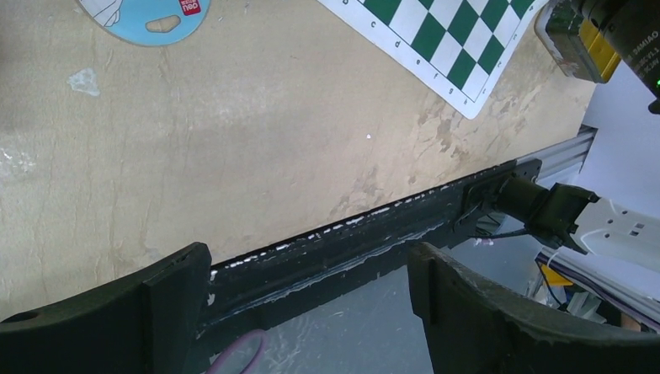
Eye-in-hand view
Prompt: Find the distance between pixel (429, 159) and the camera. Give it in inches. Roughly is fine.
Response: Estimated at 18 in.

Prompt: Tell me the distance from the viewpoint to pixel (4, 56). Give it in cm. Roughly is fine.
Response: Roughly 20 cm from the viewpoint.

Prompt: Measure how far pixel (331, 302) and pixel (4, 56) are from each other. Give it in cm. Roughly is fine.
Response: Estimated: 39 cm.

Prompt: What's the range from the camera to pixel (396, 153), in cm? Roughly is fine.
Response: Depth: 42 cm.

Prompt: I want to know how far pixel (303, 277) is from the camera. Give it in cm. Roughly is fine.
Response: Close to 42 cm.

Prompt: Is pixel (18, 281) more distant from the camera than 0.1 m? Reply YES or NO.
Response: YES

